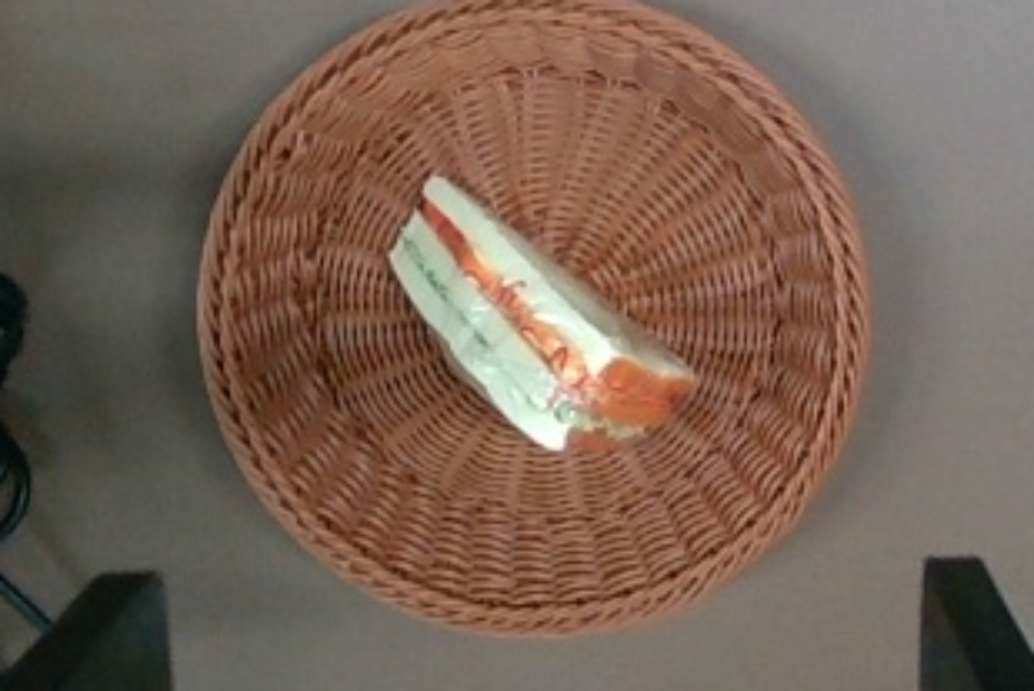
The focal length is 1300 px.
- Give the pixel coordinates of the round reddish-brown basket. (Use n/a if it's out of view.)
- (341,475)
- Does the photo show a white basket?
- No.
- Give me the depth of the sandwich. Tell me briefly. (Use n/a if it's out of view.)
- Maybe 20.3 inches.
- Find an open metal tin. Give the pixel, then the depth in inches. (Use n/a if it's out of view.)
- n/a
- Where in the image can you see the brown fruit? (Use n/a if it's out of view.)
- n/a
